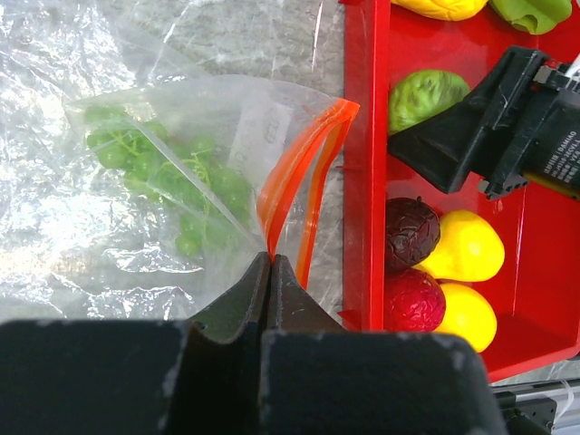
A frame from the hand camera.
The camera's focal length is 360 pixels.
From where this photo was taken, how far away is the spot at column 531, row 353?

Roughly 38.3 centimetres.

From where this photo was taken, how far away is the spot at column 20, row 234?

Roughly 25.8 centimetres.

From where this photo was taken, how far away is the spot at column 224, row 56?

Roughly 29.2 centimetres.

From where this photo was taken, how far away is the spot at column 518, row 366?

Roughly 36.7 centimetres.

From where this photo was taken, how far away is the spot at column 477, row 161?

Roughly 25.1 centimetres.

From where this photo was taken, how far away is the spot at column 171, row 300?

Roughly 30.4 centimetres.

